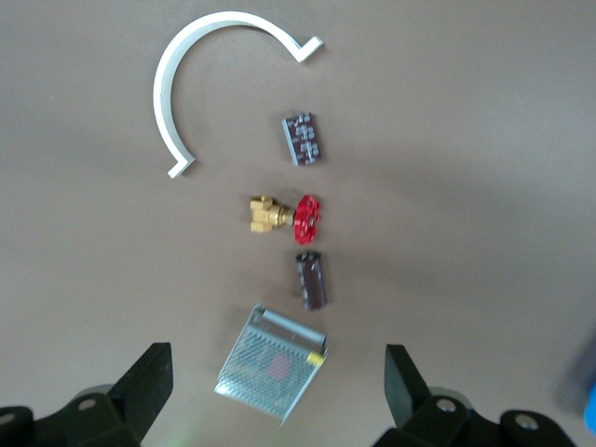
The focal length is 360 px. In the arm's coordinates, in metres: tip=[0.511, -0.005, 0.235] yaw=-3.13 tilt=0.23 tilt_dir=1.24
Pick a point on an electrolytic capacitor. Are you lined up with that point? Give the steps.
Electrolytic capacitor: pixel (312, 278)
Going straight down, the gripper lands at: (306, 228)
Error right in the image ≈ 0.004 m
Error up in the image ≈ -0.066 m
Image right, in the arm's axes = (cos(yaw), sin(yaw)) = (cos(-3.13), sin(-3.13)) = (-1.000, -0.012)
Image up, in the arm's axes = (-sin(yaw), cos(yaw)) = (0.012, -1.000)
Move = error right × image right + error up × image up = 0.004 × (-1.000, -0.012) + (-0.066) × (0.012, -1.000) = (-0.005, 0.066) m
New position = tip + move = (0.511, -0.005) + (-0.005, 0.066) = (0.506, 0.061) m
Distance to move = √((-0.005)² + 0.066²) = 0.066 m
Lined up (within 0.02 m)? 0.066 ≥ 0.02, so no
